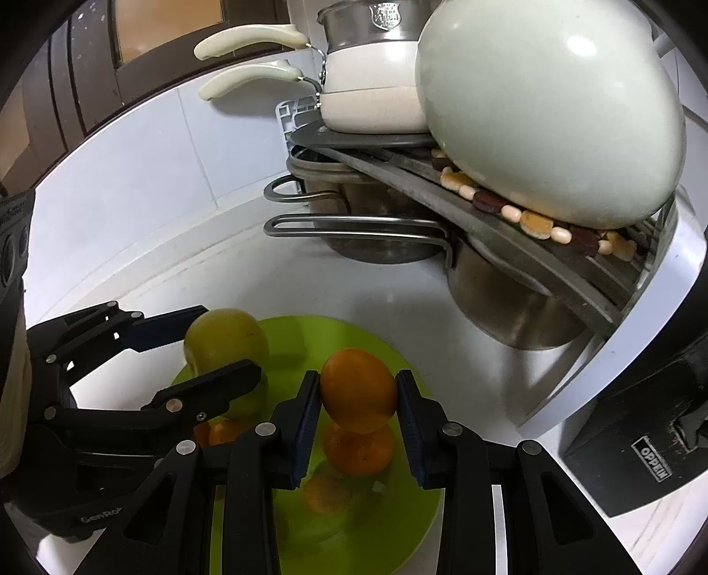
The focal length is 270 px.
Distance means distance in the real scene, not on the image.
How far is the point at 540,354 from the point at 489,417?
78 millimetres

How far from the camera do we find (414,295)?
0.256m

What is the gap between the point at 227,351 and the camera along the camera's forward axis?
123mm

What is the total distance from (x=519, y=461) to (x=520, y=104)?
115mm

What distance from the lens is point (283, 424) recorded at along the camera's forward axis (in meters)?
0.082

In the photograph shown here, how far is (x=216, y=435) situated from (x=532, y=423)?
0.196 metres

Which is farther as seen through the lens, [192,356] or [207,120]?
[207,120]

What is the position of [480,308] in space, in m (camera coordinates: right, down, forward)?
(0.099, 0.004, 0.205)

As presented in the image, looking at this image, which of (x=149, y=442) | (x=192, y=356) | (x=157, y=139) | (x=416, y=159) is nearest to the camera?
(x=149, y=442)

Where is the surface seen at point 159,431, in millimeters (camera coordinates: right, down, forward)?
(-71, 45, 70)

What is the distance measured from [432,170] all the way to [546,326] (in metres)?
0.140

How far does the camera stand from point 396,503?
12.7 cm

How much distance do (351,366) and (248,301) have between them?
204mm

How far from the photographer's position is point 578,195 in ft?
0.239

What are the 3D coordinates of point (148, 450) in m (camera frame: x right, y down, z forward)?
(-0.075, 0.053, 0.065)

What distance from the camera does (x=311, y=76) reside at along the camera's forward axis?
233 millimetres

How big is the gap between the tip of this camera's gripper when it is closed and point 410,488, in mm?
77

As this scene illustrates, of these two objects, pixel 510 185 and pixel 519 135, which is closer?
pixel 519 135

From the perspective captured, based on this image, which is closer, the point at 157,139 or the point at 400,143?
the point at 400,143

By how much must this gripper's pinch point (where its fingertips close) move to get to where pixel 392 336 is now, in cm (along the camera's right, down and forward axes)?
(2.7, -0.9, 9.8)

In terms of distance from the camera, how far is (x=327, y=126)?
23.3cm

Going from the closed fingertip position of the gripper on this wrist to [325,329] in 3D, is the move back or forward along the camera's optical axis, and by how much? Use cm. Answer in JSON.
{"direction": "forward", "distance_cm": 8.5}

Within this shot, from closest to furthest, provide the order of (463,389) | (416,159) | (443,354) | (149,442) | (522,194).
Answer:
1. (149,442)
2. (522,194)
3. (416,159)
4. (463,389)
5. (443,354)

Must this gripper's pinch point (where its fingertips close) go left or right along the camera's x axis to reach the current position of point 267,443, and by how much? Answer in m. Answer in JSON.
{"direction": "left", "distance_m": 0.028}

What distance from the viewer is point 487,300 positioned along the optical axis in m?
0.193

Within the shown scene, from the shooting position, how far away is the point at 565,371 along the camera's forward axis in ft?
0.583

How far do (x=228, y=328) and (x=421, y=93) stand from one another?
0.159 m
